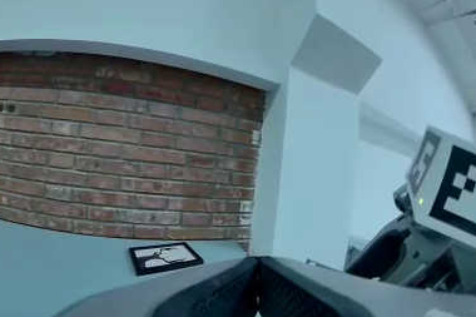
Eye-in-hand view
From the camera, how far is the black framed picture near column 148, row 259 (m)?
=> 0.483
